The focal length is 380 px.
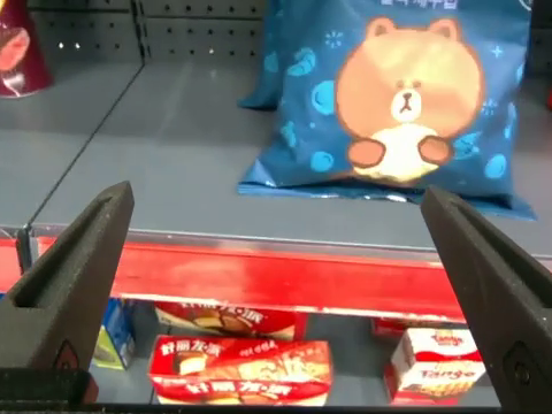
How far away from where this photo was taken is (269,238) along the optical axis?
0.846ft

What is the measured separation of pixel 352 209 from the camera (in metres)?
0.28

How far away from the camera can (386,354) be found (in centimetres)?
62.8

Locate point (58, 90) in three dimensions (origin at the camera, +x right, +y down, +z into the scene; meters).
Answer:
(-0.244, -0.131, 0.406)

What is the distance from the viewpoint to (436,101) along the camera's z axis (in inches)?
9.36

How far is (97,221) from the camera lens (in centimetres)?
9.8

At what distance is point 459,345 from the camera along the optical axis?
508 mm

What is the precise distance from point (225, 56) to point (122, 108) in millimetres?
148

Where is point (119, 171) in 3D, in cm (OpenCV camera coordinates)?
(-13.0, -2.9, 30.5)

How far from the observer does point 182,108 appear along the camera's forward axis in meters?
0.38

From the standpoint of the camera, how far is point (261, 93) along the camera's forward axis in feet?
1.20

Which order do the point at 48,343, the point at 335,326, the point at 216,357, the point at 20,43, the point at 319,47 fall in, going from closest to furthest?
1. the point at 48,343
2. the point at 319,47
3. the point at 20,43
4. the point at 216,357
5. the point at 335,326

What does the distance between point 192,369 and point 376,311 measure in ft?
1.06

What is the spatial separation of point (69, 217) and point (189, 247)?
0.306 ft

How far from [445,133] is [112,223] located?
0.705 feet

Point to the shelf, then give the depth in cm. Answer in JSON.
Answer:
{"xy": [175, 138], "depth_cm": 34.3}

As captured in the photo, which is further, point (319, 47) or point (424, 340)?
point (424, 340)

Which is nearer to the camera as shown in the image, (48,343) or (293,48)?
(48,343)
